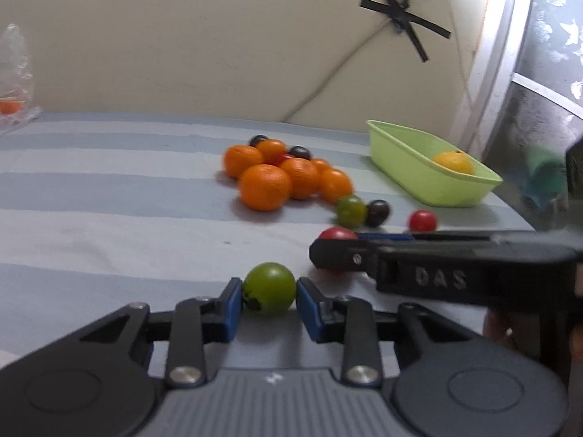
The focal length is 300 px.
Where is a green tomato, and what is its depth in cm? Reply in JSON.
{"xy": [269, 284], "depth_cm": 14.0}
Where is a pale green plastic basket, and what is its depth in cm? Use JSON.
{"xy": [403, 152], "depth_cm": 32.3}
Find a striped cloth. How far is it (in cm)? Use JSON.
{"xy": [72, 217], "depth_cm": 18.8}
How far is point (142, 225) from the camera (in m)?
0.199
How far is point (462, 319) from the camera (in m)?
0.181
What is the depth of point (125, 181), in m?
0.241
